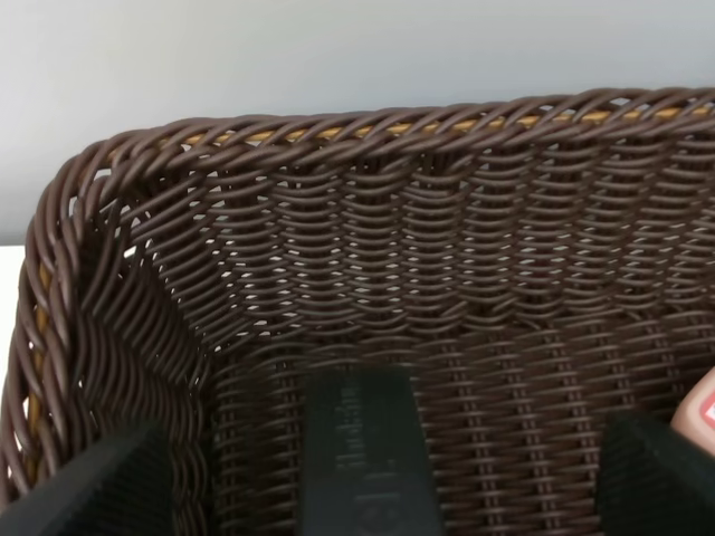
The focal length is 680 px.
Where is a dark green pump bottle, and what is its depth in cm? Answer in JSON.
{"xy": [360, 452], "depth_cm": 17.3}
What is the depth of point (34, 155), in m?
0.278
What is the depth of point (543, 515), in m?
0.241
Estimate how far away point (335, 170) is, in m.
0.209
